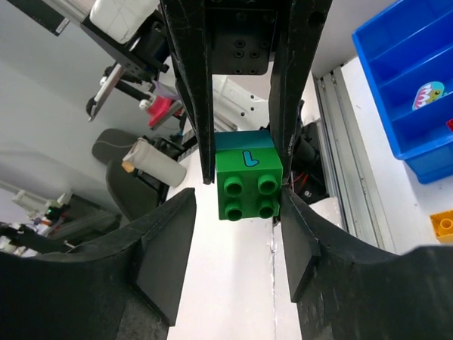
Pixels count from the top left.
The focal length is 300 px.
fingertip-to-green square brick located at (249,173) lateral offset (cm):
right by 0.6
lens-to-green square brick located at (249,173) distance (cm):
13.9
